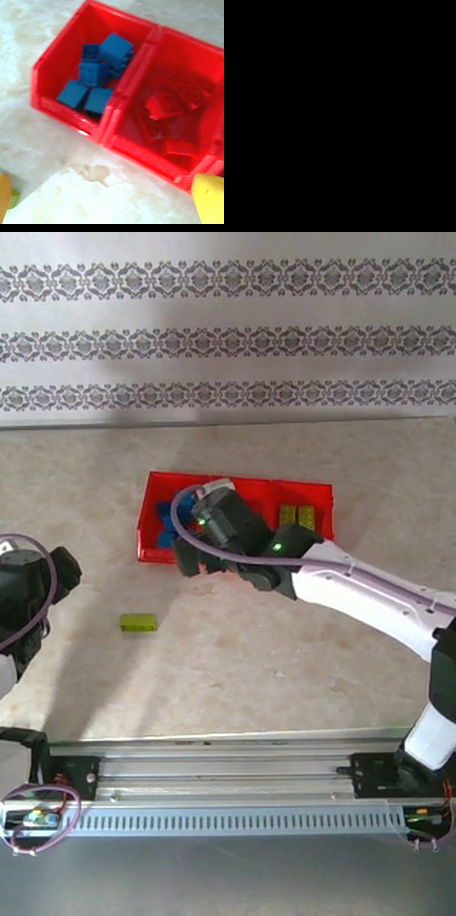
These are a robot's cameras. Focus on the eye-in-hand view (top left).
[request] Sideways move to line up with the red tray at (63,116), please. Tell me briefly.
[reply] For the red tray at (63,116): 5.2 centimetres left.
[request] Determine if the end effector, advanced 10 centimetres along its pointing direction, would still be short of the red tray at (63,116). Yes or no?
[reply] Yes.
